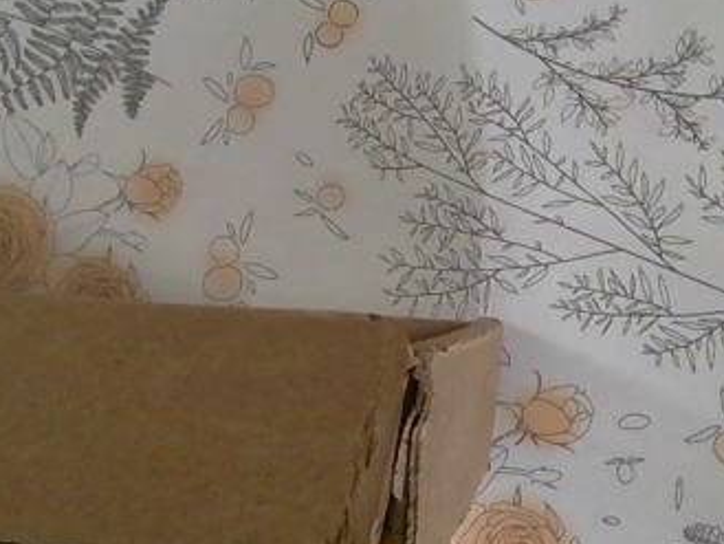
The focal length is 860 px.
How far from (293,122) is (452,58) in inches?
2.06

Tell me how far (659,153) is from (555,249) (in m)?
0.040

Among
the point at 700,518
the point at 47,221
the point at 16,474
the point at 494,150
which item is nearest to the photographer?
the point at 16,474

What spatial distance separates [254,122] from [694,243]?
135 mm

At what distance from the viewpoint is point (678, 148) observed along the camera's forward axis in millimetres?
246

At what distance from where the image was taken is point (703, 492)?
233 millimetres

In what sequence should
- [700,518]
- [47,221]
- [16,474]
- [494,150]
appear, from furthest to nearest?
[47,221] → [494,150] → [700,518] → [16,474]

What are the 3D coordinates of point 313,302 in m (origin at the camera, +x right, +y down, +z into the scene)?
(-0.015, 0.009, 0.259)

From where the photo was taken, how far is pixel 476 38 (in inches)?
10.28

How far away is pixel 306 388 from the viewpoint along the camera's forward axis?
0.098 metres

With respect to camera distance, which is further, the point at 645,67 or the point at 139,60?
the point at 139,60

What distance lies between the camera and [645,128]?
24.9 centimetres

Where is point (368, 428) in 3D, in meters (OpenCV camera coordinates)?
(0.001, 0.017, 0.093)

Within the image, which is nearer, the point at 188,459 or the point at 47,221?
the point at 188,459

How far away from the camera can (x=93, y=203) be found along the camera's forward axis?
276mm

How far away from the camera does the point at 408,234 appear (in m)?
0.257

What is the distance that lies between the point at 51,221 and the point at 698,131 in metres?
0.201

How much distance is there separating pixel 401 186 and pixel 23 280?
0.127m

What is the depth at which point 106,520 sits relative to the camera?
8.2cm

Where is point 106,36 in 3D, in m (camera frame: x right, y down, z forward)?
(-0.085, -0.079, 0.283)

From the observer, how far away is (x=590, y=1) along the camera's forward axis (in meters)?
0.257

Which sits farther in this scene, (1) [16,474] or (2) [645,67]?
(2) [645,67]

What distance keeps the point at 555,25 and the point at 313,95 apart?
7.6 centimetres
